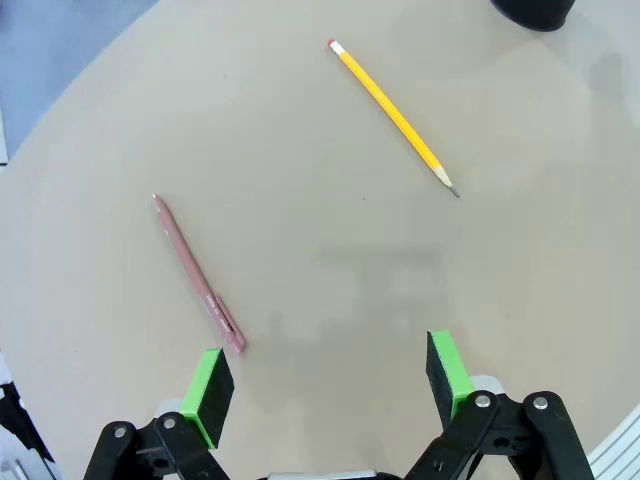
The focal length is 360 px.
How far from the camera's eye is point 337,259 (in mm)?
252

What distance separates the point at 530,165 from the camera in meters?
0.236

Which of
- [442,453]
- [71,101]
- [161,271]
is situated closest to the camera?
[442,453]

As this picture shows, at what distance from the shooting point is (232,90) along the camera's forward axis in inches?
10.98

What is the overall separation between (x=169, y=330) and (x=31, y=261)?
0.203 metres

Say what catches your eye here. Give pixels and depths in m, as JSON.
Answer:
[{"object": "pencil", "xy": [396, 115], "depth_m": 0.251}, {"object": "table", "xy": [520, 250], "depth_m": 0.232}]

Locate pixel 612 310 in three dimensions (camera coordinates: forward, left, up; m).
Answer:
(0.215, -0.224, -0.049)

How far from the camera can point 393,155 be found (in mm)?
253

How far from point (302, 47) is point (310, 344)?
0.237 metres

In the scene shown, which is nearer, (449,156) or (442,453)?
(442,453)

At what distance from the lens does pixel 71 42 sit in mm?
329

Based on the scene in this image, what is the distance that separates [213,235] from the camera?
26.9 centimetres

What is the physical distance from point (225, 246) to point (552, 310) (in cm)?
24.7

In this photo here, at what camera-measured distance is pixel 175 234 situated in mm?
271

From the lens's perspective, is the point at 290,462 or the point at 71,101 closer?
the point at 290,462

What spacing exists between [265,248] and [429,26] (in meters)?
0.229

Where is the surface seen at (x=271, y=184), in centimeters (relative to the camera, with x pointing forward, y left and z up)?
(26.5, 3.8, 4.7)

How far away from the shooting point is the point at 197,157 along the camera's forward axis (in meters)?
0.278
